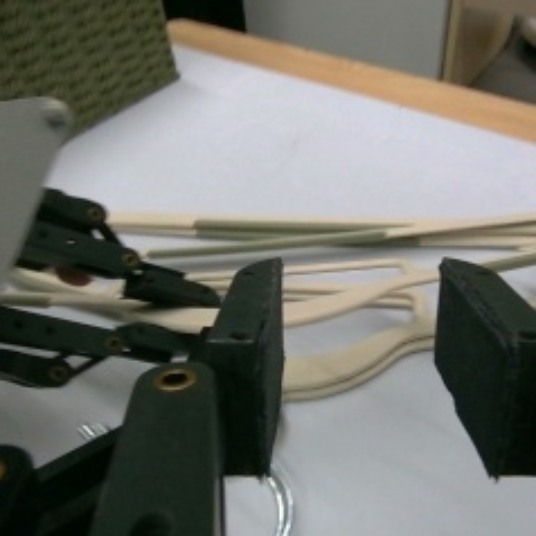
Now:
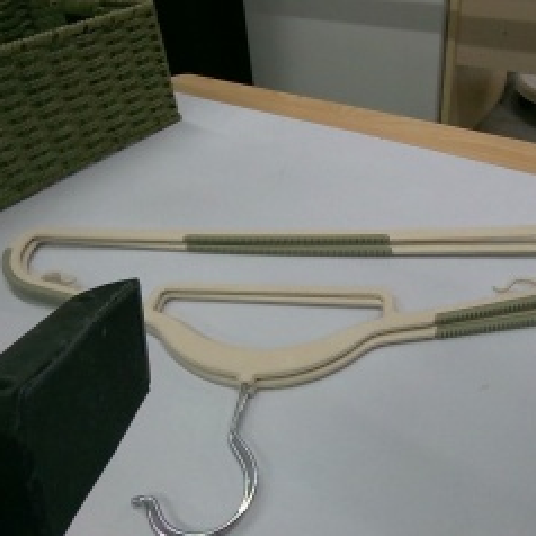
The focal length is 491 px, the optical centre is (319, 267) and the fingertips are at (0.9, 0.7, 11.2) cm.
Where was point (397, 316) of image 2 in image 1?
[429, 320]
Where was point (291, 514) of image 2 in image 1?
out of view
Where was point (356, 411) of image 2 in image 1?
[391, 427]
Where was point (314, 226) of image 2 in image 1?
[333, 211]
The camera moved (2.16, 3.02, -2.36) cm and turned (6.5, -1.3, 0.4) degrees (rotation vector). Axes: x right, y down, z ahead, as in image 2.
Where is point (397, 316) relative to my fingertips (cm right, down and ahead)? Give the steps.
Match in image 1: (429, 320)
Lens distortion: small
With the camera's turn undone = (429, 320) rotated by (-6.5, 1.3, -0.4) degrees = (444, 377)
Parallax in y = 377 - 316 = 61 px
Pixels from centre = 377 - 267 = 110 px
Depth = (focal length * move down - pixels from centre * move ahead) / parallax = (491 * 3.02 - 110 * (-2.36)) / 61 = (1482.82 - (-259.6)) / 61 = 1742.42 / 61 = 28.6 cm
Right of the camera = (x - centre x) * depth / focal length = (397 - 319) * 28.6 / 491 = 4.5 cm
Down from the camera = (y - centre y) * depth / focal length = (316 - 267) * 28.6 / 491 = 2.9 cm
Offset = (right, down, depth) - fingertips = (4.5, 2.9, 28.6) - (0.9, 0.7, 11.2) = (3.6, 2.2, 17.4) cm
If I closed now, would that point be between the fingertips? no
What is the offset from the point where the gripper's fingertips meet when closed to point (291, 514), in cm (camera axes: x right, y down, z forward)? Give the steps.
Match in image 1: out of view, so can't triangulate
Depth by eye ~ 21.0 cm
Right of the camera = (x - centre x) * depth / focal length = (291 - 319) * 21.0 / 491 = -1.2 cm
Down from the camera = (y - centre y) * depth / focal length = (514 - 267) * 21.0 / 491 = 10.6 cm
Offset = (right, down, depth) - fingertips = (-1.2, 10.6, 21.0) - (0.9, 0.7, 11.2) = (-2.1, 9.9, 9.8) cm
If I closed now, would that point be between the fingertips? no
